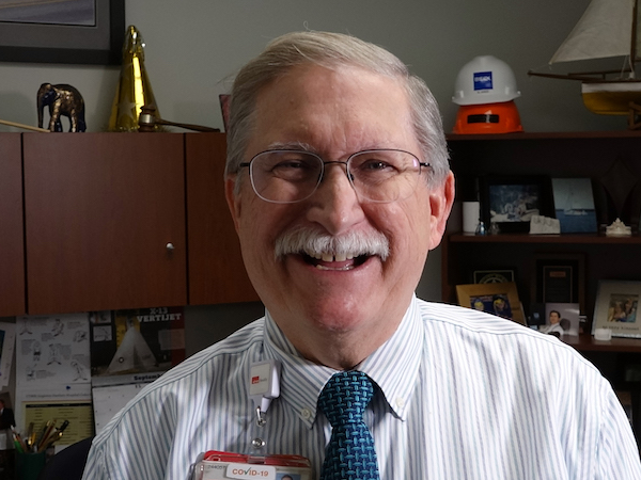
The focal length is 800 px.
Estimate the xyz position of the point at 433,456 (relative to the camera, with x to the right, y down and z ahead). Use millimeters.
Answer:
(139, 266, 984)

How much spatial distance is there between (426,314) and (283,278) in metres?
0.28

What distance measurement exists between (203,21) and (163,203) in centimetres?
69

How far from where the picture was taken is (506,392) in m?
1.03

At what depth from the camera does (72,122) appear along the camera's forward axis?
91.9 inches

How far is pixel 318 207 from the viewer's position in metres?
0.92

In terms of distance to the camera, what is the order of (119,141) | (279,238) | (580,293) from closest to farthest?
1. (279,238)
2. (119,141)
3. (580,293)

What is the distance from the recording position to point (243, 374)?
3.46ft

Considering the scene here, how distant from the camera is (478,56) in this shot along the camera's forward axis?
111 inches

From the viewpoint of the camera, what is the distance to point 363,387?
971 mm

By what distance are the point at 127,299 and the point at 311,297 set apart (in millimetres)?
1494

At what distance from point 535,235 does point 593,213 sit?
249 mm

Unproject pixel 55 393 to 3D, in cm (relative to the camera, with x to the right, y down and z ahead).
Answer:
(-85, 49, 263)

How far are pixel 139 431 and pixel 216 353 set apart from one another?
0.46 ft

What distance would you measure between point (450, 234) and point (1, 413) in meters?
1.54

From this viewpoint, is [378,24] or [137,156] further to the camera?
[378,24]

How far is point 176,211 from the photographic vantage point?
2.33 meters

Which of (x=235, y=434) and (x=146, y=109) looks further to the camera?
(x=146, y=109)

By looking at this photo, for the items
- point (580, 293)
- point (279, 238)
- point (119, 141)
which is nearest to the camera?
point (279, 238)

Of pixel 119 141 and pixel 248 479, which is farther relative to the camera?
pixel 119 141

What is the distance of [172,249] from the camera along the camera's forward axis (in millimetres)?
2333

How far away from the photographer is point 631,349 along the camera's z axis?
2.42 m

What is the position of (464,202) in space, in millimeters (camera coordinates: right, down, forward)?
(482, -127, 2679)
